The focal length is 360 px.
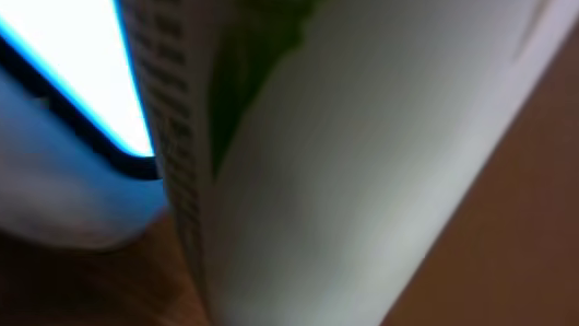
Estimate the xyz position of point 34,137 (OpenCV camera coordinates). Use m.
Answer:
(-0.061, -0.006, 0.083)

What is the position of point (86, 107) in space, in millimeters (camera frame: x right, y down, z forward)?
(-46, -13, 80)

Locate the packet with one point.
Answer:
[351,142]

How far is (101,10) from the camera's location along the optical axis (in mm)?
76

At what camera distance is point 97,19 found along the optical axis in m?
0.08

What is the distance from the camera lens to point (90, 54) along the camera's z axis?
0.08 meters

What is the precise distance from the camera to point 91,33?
0.08 meters

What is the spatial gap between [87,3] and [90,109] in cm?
2.2

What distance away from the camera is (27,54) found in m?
0.07

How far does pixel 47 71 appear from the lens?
0.241 feet

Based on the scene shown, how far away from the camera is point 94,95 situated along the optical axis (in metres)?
0.08

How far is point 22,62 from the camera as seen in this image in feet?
0.23
